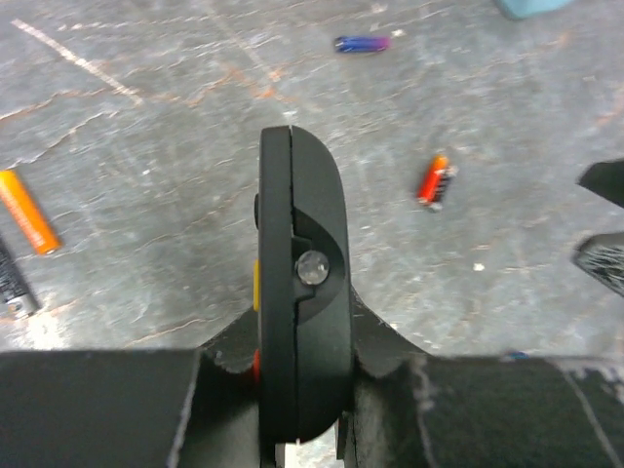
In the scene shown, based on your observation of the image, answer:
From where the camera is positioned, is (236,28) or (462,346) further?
(462,346)

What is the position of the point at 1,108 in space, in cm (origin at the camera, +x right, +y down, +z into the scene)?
(-15.8, -6.3, 18.9)

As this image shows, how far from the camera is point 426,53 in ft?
1.05

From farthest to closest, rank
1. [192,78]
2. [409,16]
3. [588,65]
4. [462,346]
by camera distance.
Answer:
[588,65] → [409,16] → [462,346] → [192,78]

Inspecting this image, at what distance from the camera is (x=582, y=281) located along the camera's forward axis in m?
0.38

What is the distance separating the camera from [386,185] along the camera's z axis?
0.28 meters

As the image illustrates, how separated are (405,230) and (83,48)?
232 mm

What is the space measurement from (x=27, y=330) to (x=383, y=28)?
0.31 meters

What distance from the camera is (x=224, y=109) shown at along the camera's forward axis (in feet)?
0.78

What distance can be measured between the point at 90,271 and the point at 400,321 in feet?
0.65

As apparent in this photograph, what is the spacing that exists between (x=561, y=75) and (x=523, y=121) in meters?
0.10

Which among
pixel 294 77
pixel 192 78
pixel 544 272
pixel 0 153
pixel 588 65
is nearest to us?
pixel 0 153

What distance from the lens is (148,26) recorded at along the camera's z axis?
225 mm

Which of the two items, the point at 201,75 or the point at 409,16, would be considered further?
the point at 409,16

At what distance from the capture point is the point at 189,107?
0.23 meters

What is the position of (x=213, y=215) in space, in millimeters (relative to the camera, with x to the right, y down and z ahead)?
(-63, -11, 228)

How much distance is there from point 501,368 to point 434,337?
0.27m

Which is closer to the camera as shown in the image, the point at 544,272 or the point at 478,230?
the point at 478,230

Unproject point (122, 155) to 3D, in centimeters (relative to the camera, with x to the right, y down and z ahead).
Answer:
(-10.8, -4.4, 21.0)

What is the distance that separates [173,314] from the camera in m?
0.21

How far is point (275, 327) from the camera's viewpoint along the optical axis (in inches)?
2.66

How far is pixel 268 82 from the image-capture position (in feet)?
0.83

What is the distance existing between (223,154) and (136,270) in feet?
0.28
